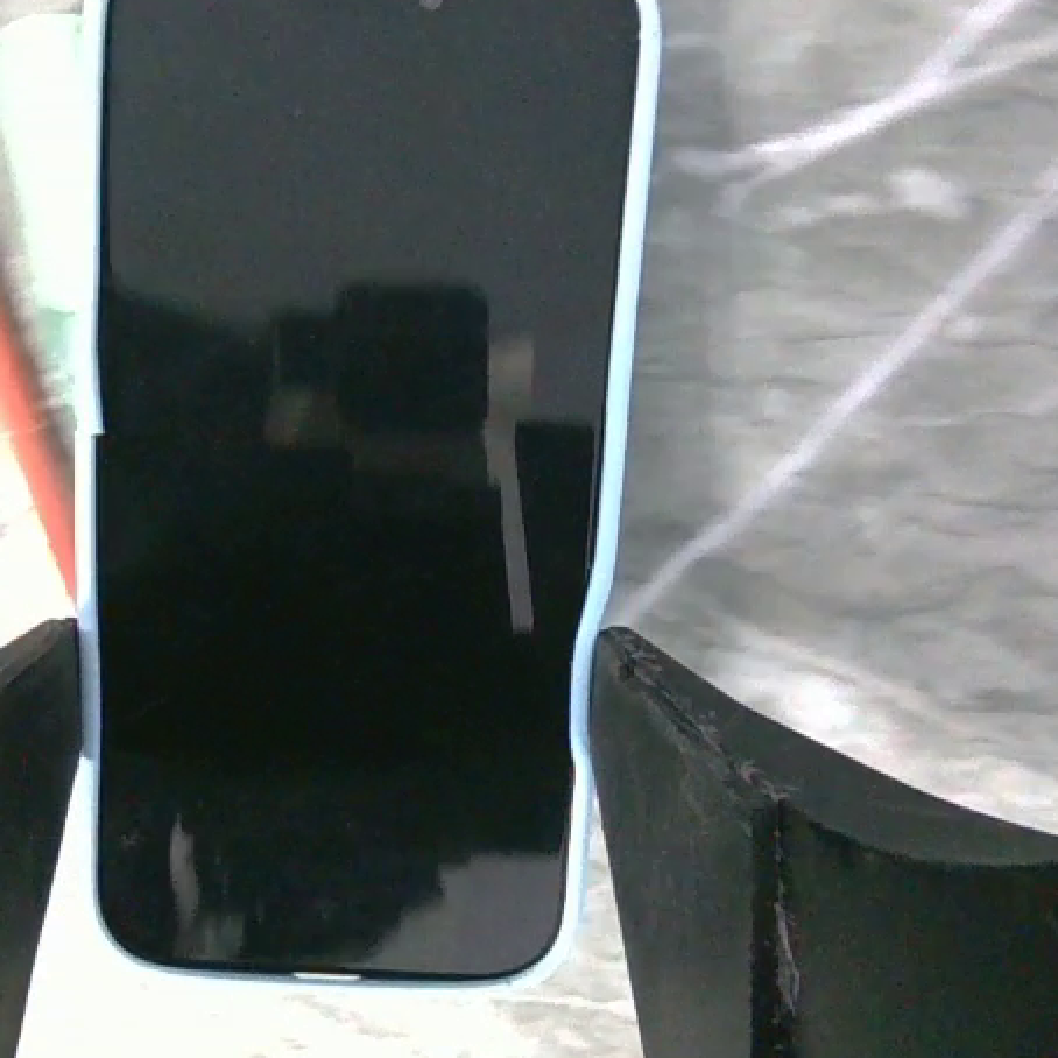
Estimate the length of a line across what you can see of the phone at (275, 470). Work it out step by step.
Physical size ≈ 7.4 cm
Edge pixels: (79, 467), (622, 477)
Size in the image = sqrt((622 - 79)^2 + (477 - 467)^2) = 543 px
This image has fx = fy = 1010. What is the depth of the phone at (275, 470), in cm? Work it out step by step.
Distance = focal length * physical size / size in the image = 1010 * 7.4 / 543 = 13.8 cm
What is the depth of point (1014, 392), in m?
0.136
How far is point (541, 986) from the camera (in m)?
0.201
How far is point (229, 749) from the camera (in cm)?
14.3
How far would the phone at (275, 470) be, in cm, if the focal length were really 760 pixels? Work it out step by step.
Distance = focal length * physical size / size in the image = 760 * 7.4 / 543 = 10.4 cm
